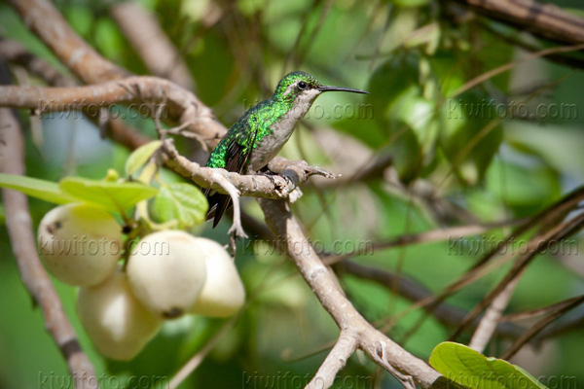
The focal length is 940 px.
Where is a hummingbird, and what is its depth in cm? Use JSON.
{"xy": [264, 131], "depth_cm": 36.0}
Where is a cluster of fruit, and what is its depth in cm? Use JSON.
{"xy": [135, 281], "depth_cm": 27.9}
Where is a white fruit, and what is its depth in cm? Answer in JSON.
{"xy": [116, 318], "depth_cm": 28.5}
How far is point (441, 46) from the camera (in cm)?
35.7
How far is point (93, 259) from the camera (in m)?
0.28
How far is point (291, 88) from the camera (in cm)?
37.6
